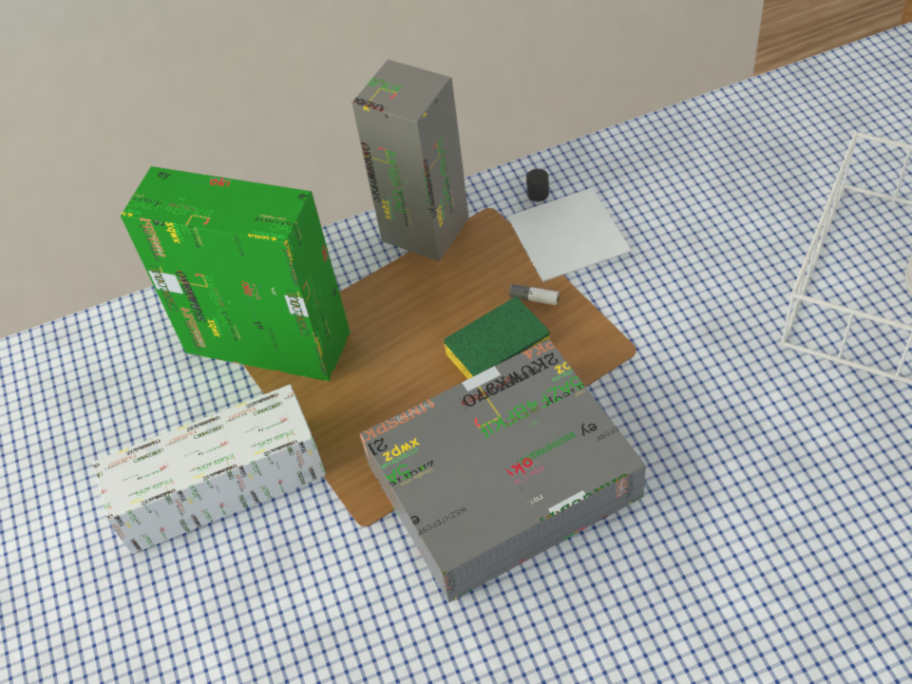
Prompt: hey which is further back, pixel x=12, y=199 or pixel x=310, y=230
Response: pixel x=12, y=199

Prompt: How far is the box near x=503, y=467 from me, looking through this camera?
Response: 1012 mm

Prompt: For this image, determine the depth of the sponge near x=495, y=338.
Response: 1139 mm

